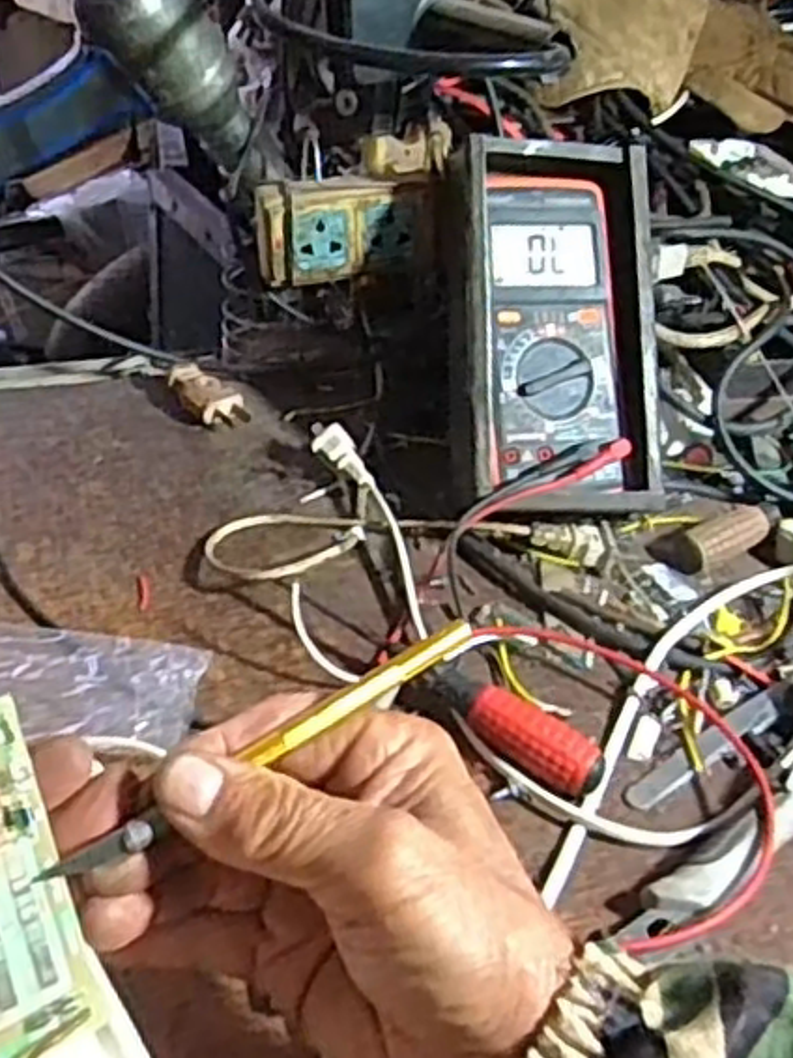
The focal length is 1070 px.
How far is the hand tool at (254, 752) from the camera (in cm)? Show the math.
Edge pixels: (61, 879), (472, 628)
True size across the line of sight: about 13.6 cm
Size in pixels = sqrt((472 - 61)^2 + (879 - 628)^2) = 482 px
Depth = focal length * true size / size in pixels = 1070 * 13.6 / 482 = 30.2 cm
